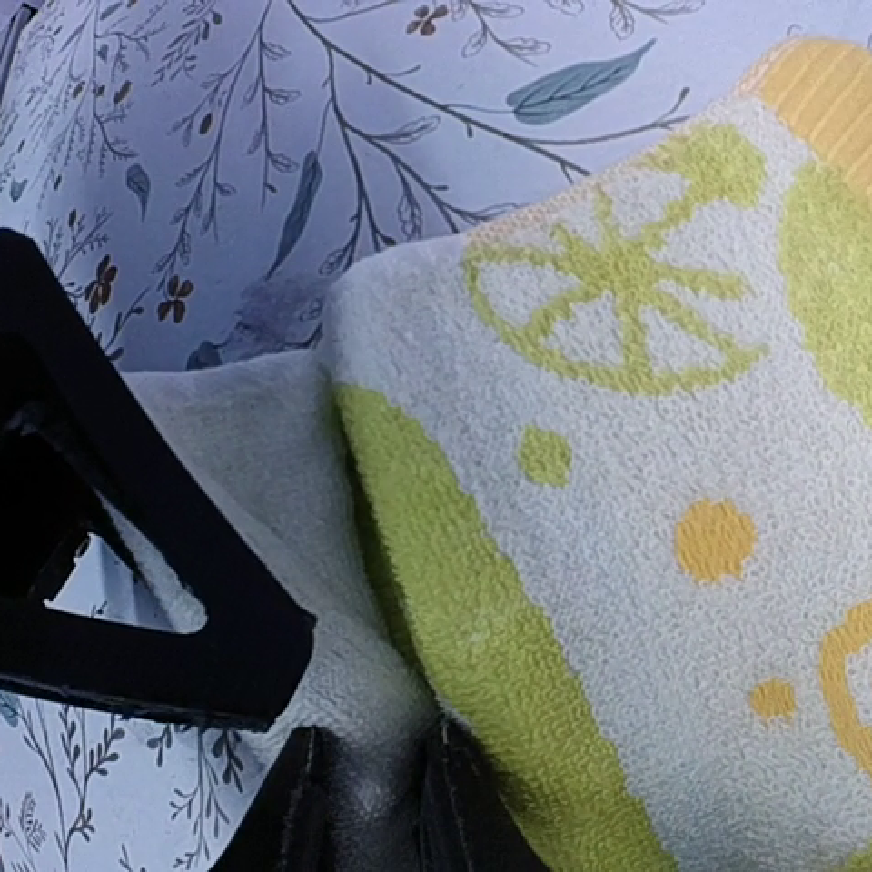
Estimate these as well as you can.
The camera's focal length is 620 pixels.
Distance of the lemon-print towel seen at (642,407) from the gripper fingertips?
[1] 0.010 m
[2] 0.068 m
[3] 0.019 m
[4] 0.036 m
2
